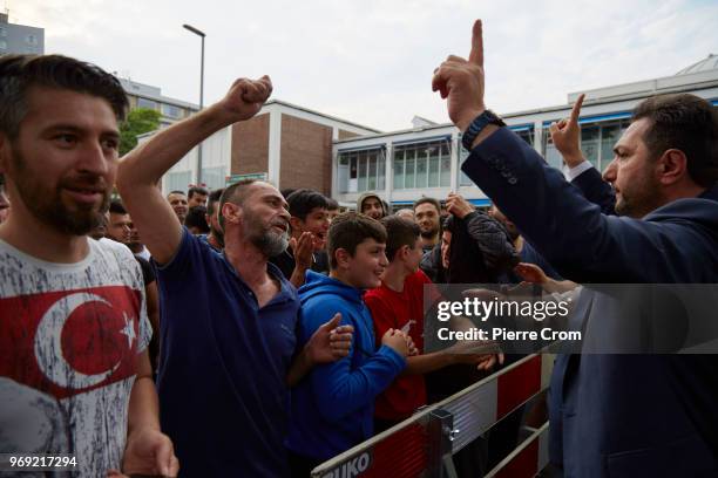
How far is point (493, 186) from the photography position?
1.11m

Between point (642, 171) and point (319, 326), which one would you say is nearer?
point (642, 171)

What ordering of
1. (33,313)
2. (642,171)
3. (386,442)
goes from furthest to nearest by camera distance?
(386,442) → (642,171) → (33,313)

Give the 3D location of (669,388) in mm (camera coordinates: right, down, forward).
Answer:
(878, 423, 1236)

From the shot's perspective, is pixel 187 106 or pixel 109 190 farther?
pixel 187 106

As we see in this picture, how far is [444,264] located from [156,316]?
2.35 m

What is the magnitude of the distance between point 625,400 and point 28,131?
1.76m

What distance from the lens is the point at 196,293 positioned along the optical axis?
177 cm

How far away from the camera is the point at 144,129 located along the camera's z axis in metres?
34.6

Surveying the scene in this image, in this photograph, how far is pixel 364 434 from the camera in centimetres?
212

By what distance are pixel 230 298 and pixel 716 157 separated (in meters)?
1.80

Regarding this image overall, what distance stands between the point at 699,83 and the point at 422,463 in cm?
2047

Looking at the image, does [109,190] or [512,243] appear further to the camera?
[512,243]

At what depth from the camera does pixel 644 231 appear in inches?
44.9

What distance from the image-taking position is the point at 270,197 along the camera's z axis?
230 cm

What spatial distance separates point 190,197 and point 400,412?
592 centimetres

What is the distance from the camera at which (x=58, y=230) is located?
1.13 m

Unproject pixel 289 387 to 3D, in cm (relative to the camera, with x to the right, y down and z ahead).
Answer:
(-33, 69, 204)

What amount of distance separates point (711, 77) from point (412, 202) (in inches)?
684

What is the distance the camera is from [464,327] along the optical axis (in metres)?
2.82

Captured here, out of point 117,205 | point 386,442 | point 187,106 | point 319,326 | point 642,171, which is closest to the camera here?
point 642,171

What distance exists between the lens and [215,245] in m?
3.50

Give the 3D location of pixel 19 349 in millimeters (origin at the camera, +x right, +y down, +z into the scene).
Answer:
(-789, 258, 1016)
